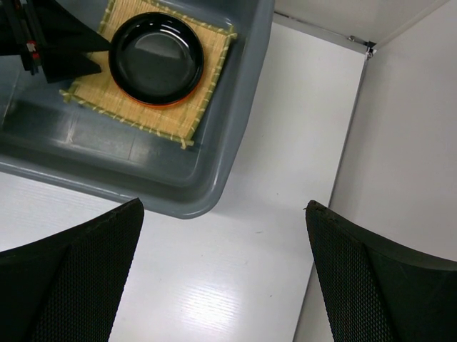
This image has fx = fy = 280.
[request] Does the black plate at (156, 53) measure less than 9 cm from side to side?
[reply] No
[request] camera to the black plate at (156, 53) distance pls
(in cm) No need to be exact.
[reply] 46 cm
